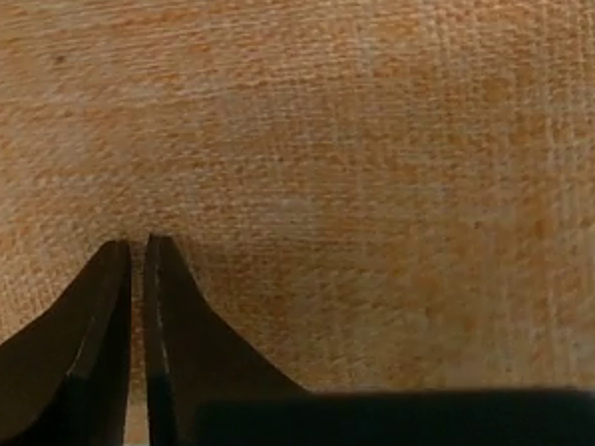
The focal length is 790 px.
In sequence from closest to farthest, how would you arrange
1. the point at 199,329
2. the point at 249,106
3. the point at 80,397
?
the point at 80,397
the point at 199,329
the point at 249,106

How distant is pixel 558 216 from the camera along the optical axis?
4.90 inches

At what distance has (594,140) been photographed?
0.12 meters

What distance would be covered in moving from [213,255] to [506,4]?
6.3cm

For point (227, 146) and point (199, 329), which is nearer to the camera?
point (199, 329)

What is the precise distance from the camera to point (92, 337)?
0.10m

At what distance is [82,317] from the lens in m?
0.10

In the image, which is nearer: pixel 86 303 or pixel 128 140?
pixel 86 303

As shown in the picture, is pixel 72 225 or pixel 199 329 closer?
pixel 199 329

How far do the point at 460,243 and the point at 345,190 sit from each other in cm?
2.0

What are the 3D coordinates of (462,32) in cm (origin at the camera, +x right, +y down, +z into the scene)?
(2.4, -2.9, 12.1)

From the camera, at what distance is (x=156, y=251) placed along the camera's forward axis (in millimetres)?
133

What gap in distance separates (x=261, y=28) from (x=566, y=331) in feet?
0.22

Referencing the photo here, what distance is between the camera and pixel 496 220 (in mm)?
127

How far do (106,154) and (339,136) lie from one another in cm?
4.4

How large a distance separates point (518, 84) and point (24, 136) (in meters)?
0.09

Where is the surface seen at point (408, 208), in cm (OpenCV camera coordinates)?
(1.7, -0.3, 12.9)

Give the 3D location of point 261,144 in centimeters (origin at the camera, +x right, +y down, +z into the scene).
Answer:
(-0.6, -1.3, 13.3)

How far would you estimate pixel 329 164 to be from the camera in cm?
13.1

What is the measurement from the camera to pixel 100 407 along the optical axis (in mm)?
80

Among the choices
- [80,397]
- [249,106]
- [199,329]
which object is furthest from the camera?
[249,106]

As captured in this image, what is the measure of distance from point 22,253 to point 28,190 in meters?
0.01

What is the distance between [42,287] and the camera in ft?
0.50
